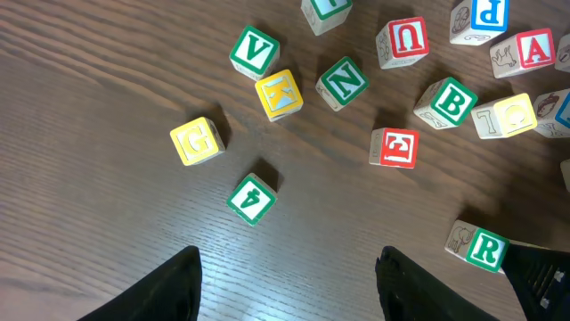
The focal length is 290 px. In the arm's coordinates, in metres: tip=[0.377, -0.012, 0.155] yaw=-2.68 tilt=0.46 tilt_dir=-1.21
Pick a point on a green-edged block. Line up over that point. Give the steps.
Green-edged block: pixel (252, 200)
Going straight down, the gripper lands at: (277, 204)
Error right in the image ≈ -0.020 m
Error up in the image ≈ 0.003 m
Image right, in the arm's axes = (cos(yaw), sin(yaw)) = (cos(-2.68), sin(-2.68)) = (-0.895, -0.445)
Image up, in the arm's axes = (-sin(yaw), cos(yaw)) = (0.445, -0.895)
Move = error right * image right + error up * image up = -0.020 * (-0.895, -0.445) + 0.003 * (0.445, -0.895) = (0.019, 0.006) m
Goal = tip + move = (0.377, -0.012) + (0.019, 0.006) = (0.396, -0.006) m
Distance to move = sqrt(0.019^2 + 0.006^2) = 0.01992 m
Lined up before the move (within 0.02 m)? 0.01992 < 0.02, so yes
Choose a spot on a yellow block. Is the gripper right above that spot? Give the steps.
Yellow block: pixel (513, 108)
Going straight down, the gripper lands at: (277, 204)
Error right in the image ≈ 0.190 m
Error up in the image ≈ 0.077 m
Image right, in the arm's axes = (cos(yaw), sin(yaw)) = (cos(-2.68), sin(-2.68)) = (-0.895, -0.445)
Image up, in the arm's axes = (-sin(yaw), cos(yaw)) = (0.445, -0.895)
Move = error right * image right + error up * image up = 0.190 * (-0.895, -0.445) + 0.077 * (0.445, -0.895) = (-0.136, -0.153) m
Goal = tip + move = (0.377, -0.012) + (-0.136, -0.153) = (0.241, -0.165) m
Distance to move = sqrt((-0.136)^2 + (-0.153)^2) = 0.205 m
Lined up (within 0.02 m)? 0.205 >= 0.02, so no
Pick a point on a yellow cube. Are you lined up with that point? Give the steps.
Yellow cube: pixel (278, 90)
Going straight down, the gripper lands at: (277, 204)
Error right in the image ≈ -0.001 m
Error up in the image ≈ 0.089 m
Image right, in the arm's axes = (cos(yaw), sin(yaw)) = (cos(-2.68), sin(-2.68)) = (-0.895, -0.445)
Image up, in the arm's axes = (-sin(yaw), cos(yaw)) = (0.445, -0.895)
Move = error right * image right + error up * image up = -0.001 * (-0.895, -0.445) + 0.089 * (0.445, -0.895) = (0.041, -0.079) m
Goal = tip + move = (0.377, -0.012) + (0.041, -0.079) = (0.418, -0.091) m
Distance to move = sqrt(0.041^2 + (-0.079)^2) = 0.089 m
Lined up (within 0.02 m)? 0.089 >= 0.02, so no
